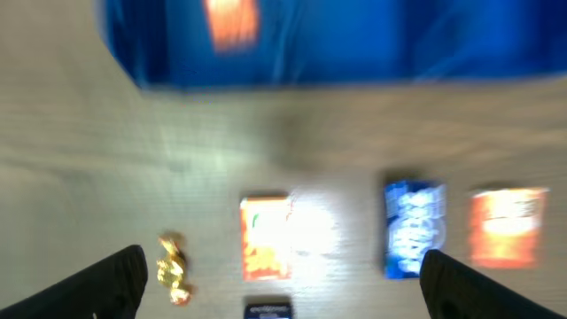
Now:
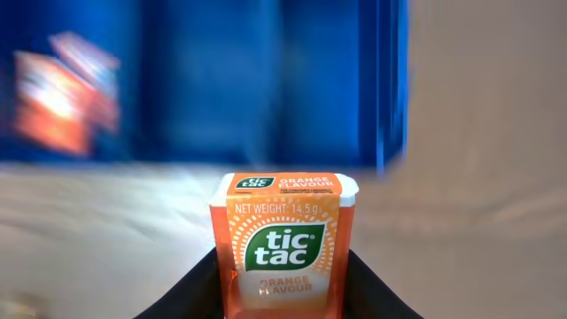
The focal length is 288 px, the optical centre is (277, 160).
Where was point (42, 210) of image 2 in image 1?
[165, 144]
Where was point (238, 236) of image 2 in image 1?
moved
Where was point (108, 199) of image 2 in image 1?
[231, 129]
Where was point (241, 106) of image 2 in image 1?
[366, 16]
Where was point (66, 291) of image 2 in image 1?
[198, 227]
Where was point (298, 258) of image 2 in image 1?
moved
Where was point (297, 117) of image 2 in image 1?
[427, 25]
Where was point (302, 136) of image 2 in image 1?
[434, 47]
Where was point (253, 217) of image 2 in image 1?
moved
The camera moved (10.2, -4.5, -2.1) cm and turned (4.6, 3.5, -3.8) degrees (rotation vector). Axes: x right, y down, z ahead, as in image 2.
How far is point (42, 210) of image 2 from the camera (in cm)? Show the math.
Match in image 1: (165, 144)
Lens distortion: small
Without the rotation = (165, 144) rotated by (-4.6, -3.5, 3.8) degrees = (145, 159)
Parallax in x = 145 - 42 = 103 px
Pixels from centre = 145 - 277 = -132 px
Depth = (focal length × move right - pixels from centre × move ahead) / parallax = (288 × 10.2 - (-132) × (-2.1)) / 103 = (2937.6 - 277.2) / 103 = 2660.4 / 103 = 25.8 cm
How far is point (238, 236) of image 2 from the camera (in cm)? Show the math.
Match in image 1: it moved, so can't triangulate
Depth ≈ 7.3 cm
